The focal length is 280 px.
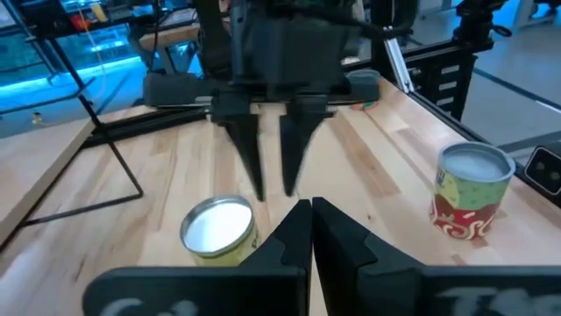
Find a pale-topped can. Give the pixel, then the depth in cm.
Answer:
[219, 229], 24.9 cm

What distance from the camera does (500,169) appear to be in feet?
0.903

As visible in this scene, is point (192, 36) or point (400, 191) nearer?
point (400, 191)

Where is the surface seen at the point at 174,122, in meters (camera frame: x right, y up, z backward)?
(-0.252, 0.090, -0.659)

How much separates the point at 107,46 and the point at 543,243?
4197 mm

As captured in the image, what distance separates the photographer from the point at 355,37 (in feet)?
0.548

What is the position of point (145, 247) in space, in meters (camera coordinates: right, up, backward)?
(-0.186, -0.115, -0.380)

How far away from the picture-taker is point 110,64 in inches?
144.56

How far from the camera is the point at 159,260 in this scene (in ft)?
1.175

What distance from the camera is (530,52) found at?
8.642 feet

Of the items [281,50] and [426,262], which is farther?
[426,262]

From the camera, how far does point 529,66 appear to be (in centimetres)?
243.7

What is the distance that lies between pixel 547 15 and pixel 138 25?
15.166 ft

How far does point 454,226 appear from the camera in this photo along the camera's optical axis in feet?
0.989

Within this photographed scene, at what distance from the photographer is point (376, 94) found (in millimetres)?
235

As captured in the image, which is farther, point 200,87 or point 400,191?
point 400,191

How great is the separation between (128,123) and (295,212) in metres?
0.710

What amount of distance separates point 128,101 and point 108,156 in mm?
2916
